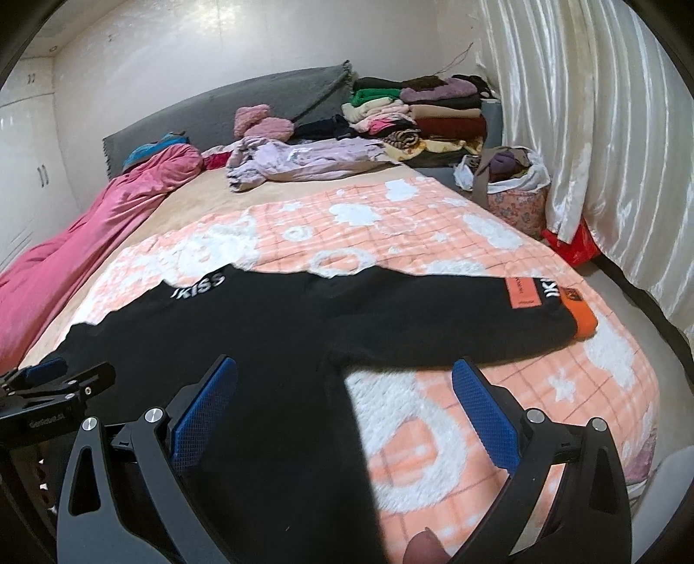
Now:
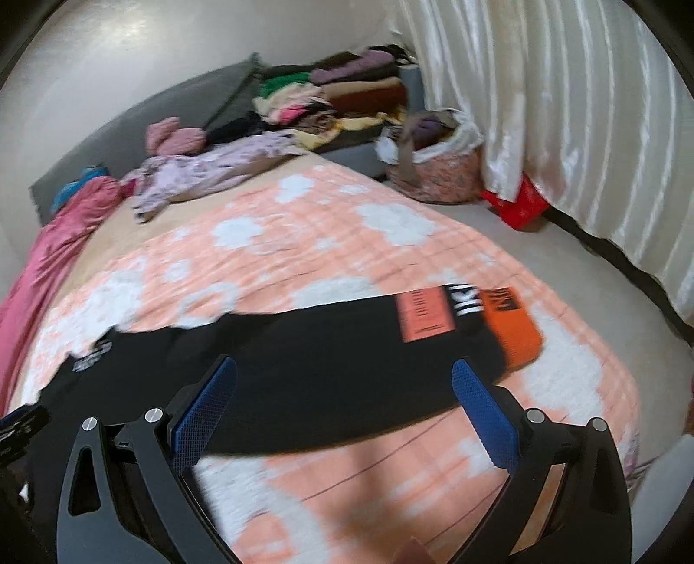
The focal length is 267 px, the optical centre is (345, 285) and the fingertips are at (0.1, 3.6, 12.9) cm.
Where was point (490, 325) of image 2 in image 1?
[565, 306]
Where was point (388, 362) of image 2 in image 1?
[502, 317]
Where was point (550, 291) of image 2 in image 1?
[601, 299]
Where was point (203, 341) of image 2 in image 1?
[345, 286]
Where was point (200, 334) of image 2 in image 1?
[342, 281]
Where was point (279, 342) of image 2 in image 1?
[423, 294]
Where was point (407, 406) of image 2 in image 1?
[515, 347]
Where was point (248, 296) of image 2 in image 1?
[382, 261]
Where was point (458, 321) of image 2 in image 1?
[545, 300]
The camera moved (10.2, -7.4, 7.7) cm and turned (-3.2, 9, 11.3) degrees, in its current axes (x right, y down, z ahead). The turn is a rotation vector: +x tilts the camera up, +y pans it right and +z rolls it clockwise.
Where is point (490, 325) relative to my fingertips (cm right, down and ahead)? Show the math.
Match in image 1: (565, 306)
Lens distortion: too large to triangulate
Estimated depth ~ 20.5 cm
Right of the camera ~ 12.7 cm
Down from the camera ~ 3.5 cm
Offset = (right, down, depth) - fingertips = (12.7, 3.5, 20.5) - (0.1, 3.6, 12.9) = (12.6, -0.1, 7.6) cm
Between the fingers? no
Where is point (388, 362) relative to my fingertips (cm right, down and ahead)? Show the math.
Match in image 1: (502, 317)
Lens distortion: large, but it has little effect on this depth
Corrected for the turn = (502, 317) rotated by (3.2, -9, -11.3) degrees = (451, 275)
Disparity in y = 275 - 362 = -87 px
Pixels from centre = 275 - 285 = -10 px
Depth = (focal length * move down - pixels from centre * move ahead) / disparity = (267 * (-7.4) - (-10) * 7.7) / (-87) = (-1975.8 - (-77)) / (-87) = -1898.8 / (-87) = 21.8 cm
Right of the camera ~ 3.7 cm
Down from the camera ~ 6.5 cm
Offset = (right, down, depth) - fingertips = (3.7, 6.5, 21.8) - (0.1, 3.6, 12.9) = (3.6, 2.9, 8.9) cm
Between the fingers? no
